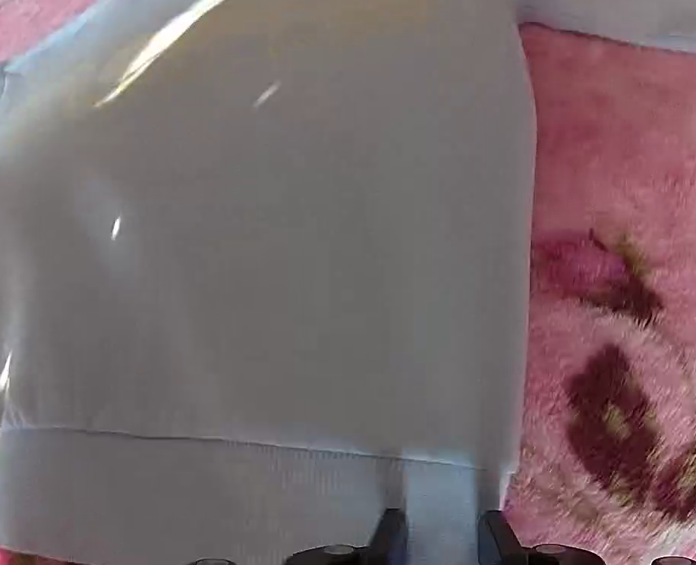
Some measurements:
what depth is the spot at 682,518 at
I'd estimate 13.4 centimeters.

Guess how far the spot at 695,310 is from the lens.
Somewhere near 16.5 centimeters.

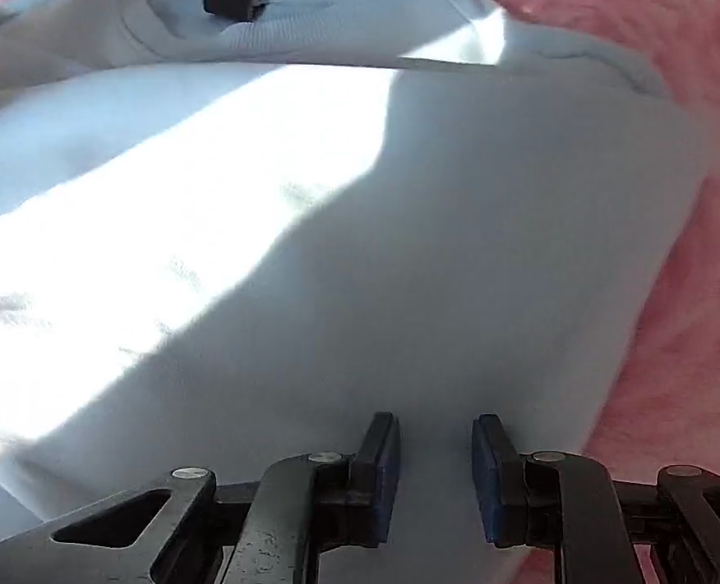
what depth is the spot at 304,25 at
I'd estimate 22.2 centimeters.

Guess how far the spot at 206,153 is from the lens.
Somewhere near 16.2 centimeters.

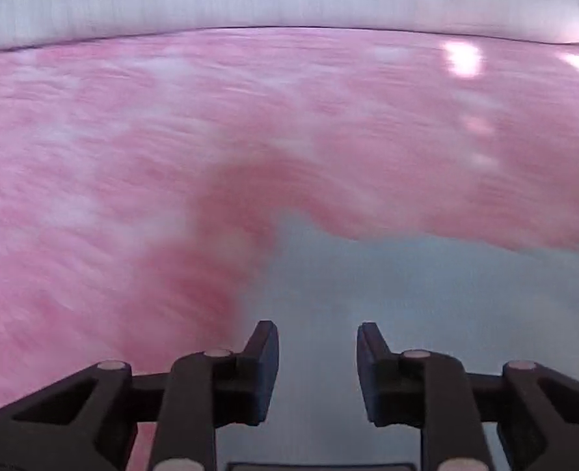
what depth is the spot at 417,147 at
I'd estimate 40.6 centimeters.

Guess how far the spot at 436,169 is from the lens.
Somewhere near 38.3 centimeters.

